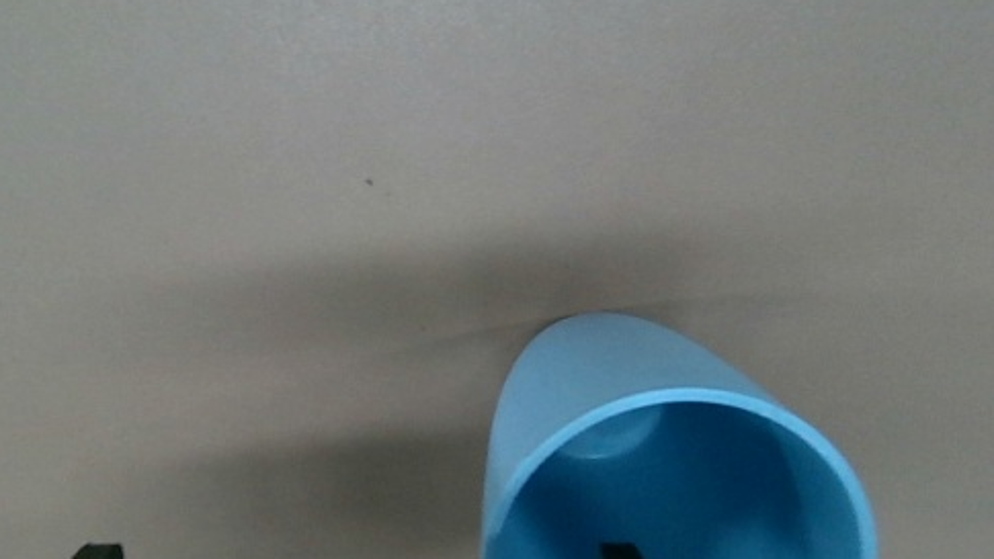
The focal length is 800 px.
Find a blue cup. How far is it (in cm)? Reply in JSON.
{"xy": [632, 437], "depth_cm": 24.8}
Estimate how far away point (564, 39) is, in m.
0.23
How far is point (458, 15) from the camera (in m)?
0.23
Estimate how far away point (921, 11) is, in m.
0.22
